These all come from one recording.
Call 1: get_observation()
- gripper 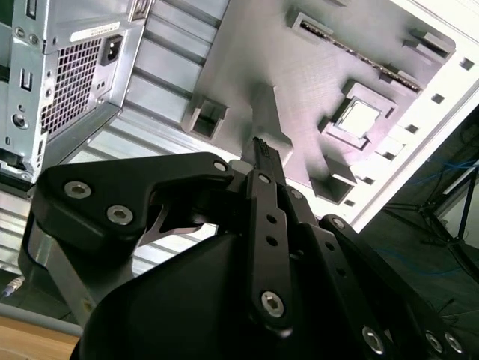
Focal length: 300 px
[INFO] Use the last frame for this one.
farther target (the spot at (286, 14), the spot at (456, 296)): spot at (456, 296)
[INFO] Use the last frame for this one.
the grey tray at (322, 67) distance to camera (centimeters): 30.4
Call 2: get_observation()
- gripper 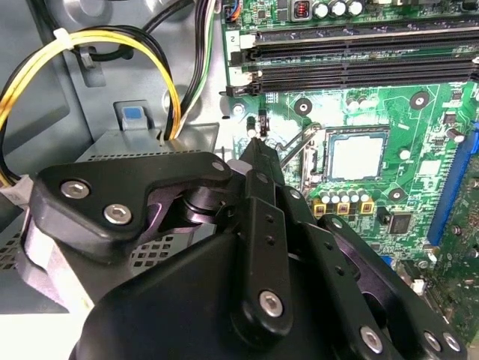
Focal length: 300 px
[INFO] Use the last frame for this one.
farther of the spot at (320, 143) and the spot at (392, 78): spot at (320, 143)
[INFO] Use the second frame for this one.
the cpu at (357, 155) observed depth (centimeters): 20.9
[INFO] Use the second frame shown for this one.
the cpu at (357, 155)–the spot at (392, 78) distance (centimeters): 5.4
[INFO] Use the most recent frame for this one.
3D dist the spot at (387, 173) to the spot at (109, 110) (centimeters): 21.2
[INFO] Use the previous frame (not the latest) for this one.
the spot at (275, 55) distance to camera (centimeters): 30.0
